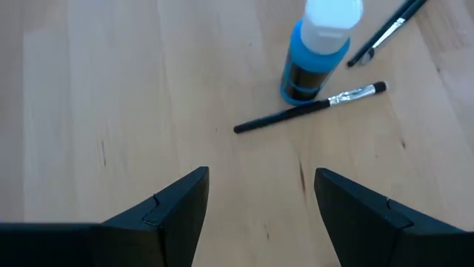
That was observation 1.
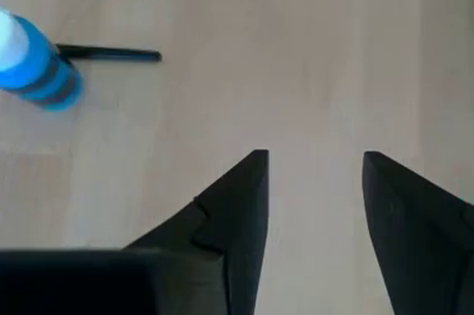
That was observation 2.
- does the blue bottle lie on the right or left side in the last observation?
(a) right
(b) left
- b
